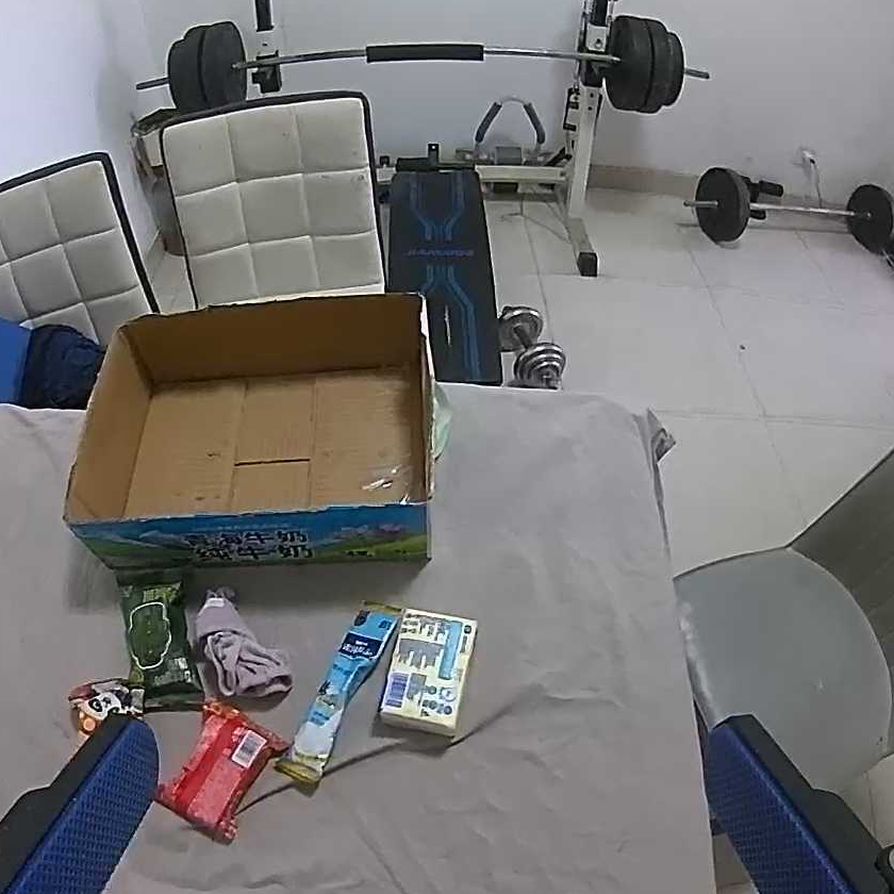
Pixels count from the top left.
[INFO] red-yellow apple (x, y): Not in the image
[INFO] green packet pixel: 156,634
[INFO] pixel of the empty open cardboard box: 266,448
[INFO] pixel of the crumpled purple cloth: 239,661
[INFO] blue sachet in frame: Yes
